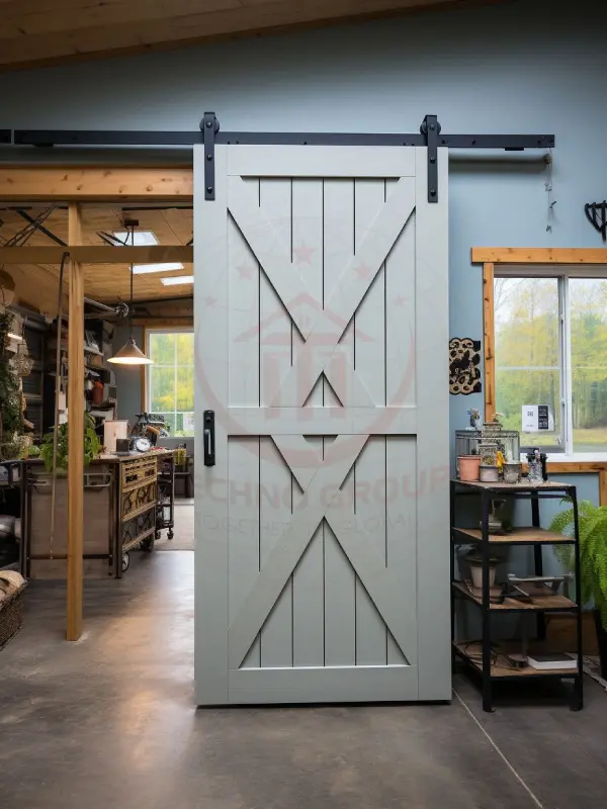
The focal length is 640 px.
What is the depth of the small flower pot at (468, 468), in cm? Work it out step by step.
Opposite edges: (468, 455), (468, 482)
True size ≈ 13.7 cm
Size in pixels = 482 − 455 = 27 px
Depth = focal length × true size ÷ size in pixels = 640 × 13.7 ÷ 27 = 324.7 cm
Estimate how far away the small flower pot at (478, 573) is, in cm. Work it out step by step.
Opposite edges: (477, 557), (477, 589)
True size ≈ 15.5 cm
Size in pixels = 589 − 557 = 32 px
Depth = focal length × true size ÷ size in pixels = 640 × 15.5 ÷ 32 = 310.0 cm
